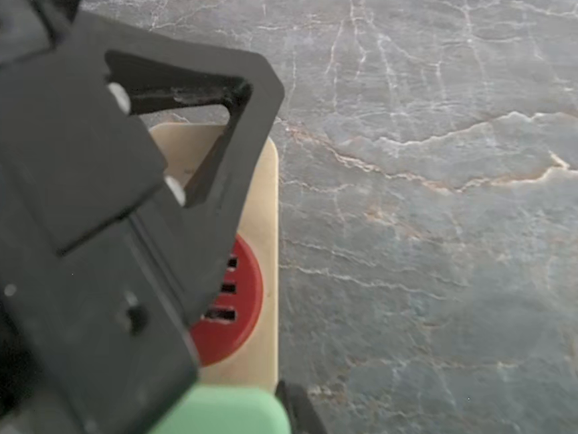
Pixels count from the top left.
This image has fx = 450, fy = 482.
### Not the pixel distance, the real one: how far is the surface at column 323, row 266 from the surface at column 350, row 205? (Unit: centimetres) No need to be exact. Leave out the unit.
2

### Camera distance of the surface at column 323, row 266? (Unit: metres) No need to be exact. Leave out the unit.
0.16

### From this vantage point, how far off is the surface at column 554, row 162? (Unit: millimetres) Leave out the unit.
176

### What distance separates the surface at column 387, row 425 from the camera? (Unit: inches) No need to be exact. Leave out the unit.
6

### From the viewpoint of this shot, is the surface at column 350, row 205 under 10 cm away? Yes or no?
no

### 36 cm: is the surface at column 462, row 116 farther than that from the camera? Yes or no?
no

